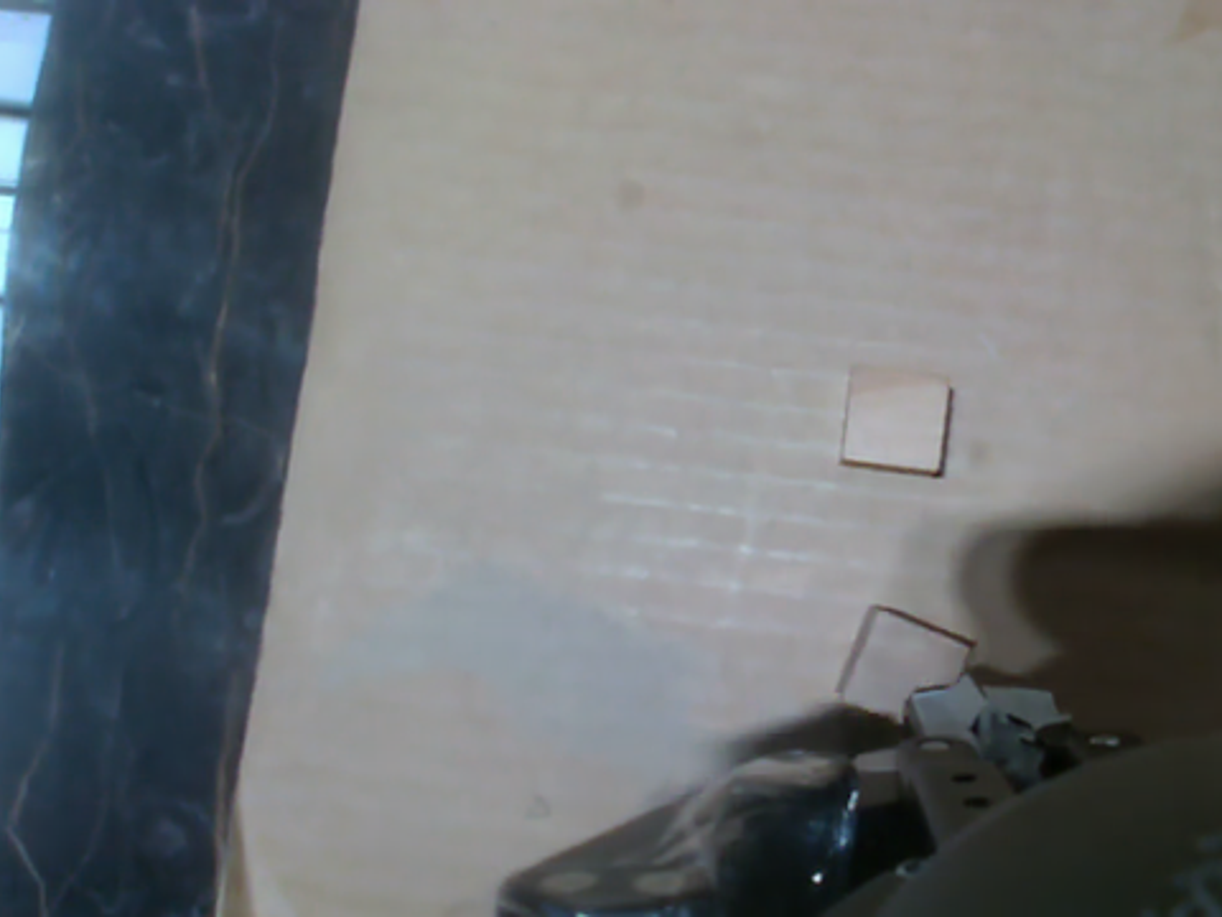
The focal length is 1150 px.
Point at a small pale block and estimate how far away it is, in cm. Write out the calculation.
Position in the image: (899, 398)
Opposite edges: (845, 414), (946, 426)
Size in the image = √((946 - 845)² + (426 - 414)²) = 102 px
Real size ≈ 2.1 cm
Distance from the camera = focal length × real size / size in the image = 1150 × 2.1 / 102 = 23.7 cm
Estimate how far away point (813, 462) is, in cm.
24.9
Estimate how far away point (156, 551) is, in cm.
26.8
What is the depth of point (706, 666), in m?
0.24
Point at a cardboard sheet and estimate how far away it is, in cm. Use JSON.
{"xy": [696, 202], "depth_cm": 25.6}
